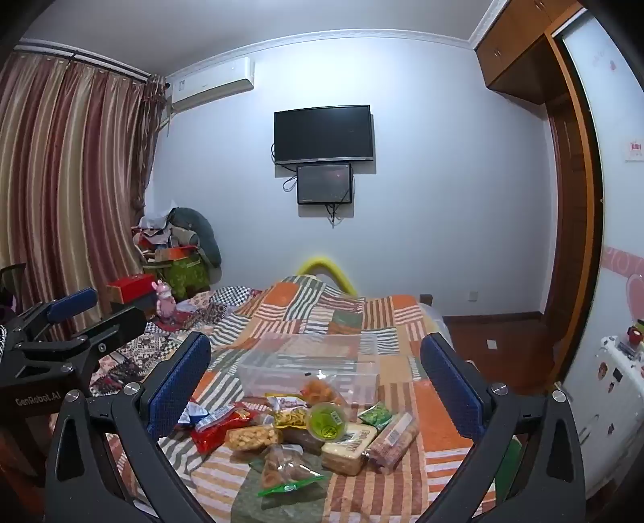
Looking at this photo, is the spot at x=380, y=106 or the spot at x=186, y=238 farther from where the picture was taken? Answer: The spot at x=186, y=238
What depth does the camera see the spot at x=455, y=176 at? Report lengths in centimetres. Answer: About 156 centimetres
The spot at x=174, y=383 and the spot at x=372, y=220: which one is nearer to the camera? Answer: The spot at x=174, y=383
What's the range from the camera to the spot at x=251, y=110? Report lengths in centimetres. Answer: About 171 centimetres
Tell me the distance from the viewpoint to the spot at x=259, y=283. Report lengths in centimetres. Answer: About 202 centimetres
